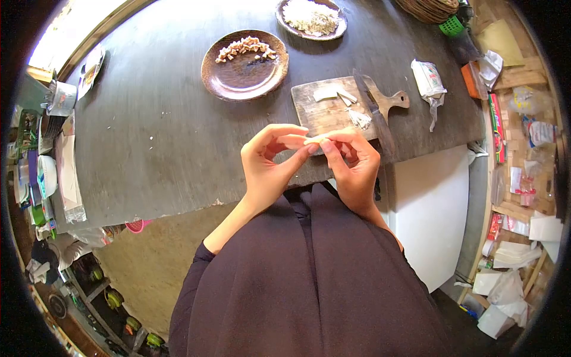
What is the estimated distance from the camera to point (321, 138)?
0.728 ft

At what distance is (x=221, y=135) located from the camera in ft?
1.239

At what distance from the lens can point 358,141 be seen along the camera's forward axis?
0.210m

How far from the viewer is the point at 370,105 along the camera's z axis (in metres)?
0.378

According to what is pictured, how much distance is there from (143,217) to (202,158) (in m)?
0.260

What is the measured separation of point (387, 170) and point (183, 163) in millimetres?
613

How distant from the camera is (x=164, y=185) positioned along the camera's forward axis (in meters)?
0.376

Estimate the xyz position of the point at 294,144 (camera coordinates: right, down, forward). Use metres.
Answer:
(0.007, -0.041, 0.233)

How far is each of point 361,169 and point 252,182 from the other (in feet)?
0.458

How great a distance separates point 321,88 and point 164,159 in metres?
0.399

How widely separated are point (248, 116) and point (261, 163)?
200 millimetres

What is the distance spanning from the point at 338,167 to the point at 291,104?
225mm

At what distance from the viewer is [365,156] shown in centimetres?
21.4

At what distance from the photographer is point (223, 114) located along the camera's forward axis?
36.9 centimetres

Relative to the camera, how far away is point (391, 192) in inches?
22.31

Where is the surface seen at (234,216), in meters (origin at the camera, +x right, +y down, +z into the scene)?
(-0.085, 0.064, 0.280)

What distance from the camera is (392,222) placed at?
0.577m

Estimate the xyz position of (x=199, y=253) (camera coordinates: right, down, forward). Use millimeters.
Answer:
(-181, 156, 318)
